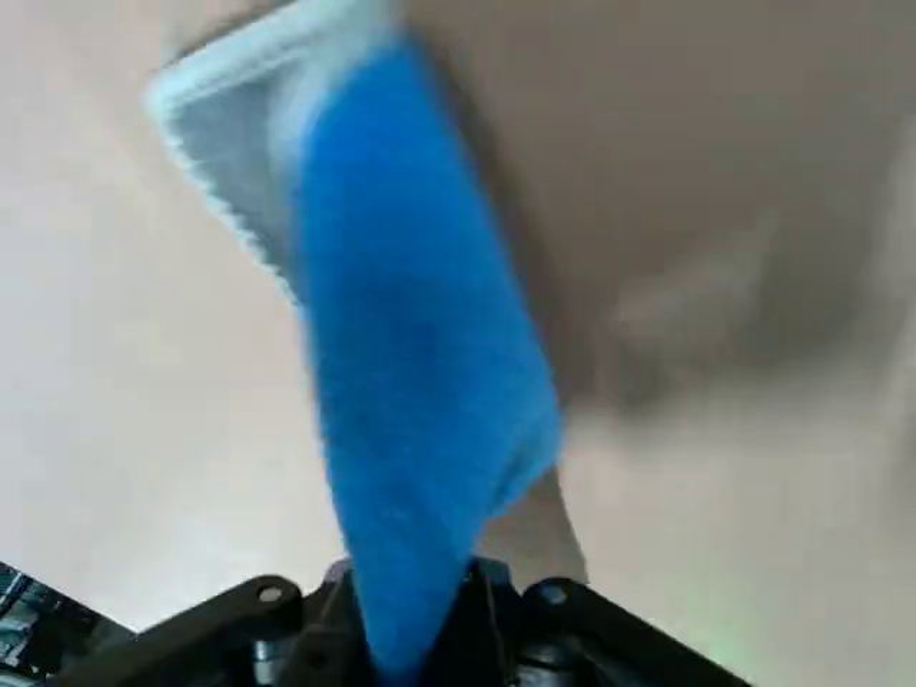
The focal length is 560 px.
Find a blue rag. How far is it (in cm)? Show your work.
Pixel: (437, 400)
Edges: (315, 377), (535, 333)
Size in the image = √((535 - 315)² + (377 - 333)²) = 224 px
Actual size ≈ 4.4 cm
Depth = focal length · actual size / size in the image = 560 · 4.4 / 224 = 11.0 cm
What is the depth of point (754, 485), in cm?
13.3
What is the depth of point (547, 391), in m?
0.122
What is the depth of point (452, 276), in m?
0.102
